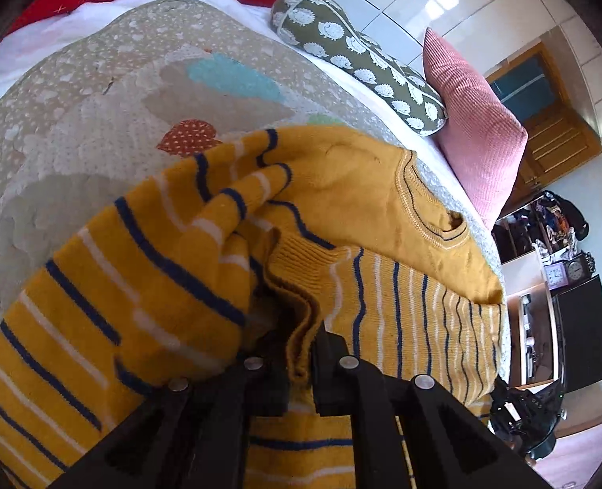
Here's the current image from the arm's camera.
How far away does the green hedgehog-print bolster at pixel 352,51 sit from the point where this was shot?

29.8 centimetres

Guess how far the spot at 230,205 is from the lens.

10.4 centimetres

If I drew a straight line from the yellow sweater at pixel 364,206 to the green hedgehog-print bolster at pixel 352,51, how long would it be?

30.3 centimetres

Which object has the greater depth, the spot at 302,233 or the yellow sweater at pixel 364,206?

the yellow sweater at pixel 364,206

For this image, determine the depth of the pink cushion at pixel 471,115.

31.7 centimetres

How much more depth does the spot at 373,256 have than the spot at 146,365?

10.7 centimetres

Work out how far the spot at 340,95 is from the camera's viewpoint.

26.2 centimetres

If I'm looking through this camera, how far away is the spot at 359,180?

19.4 centimetres

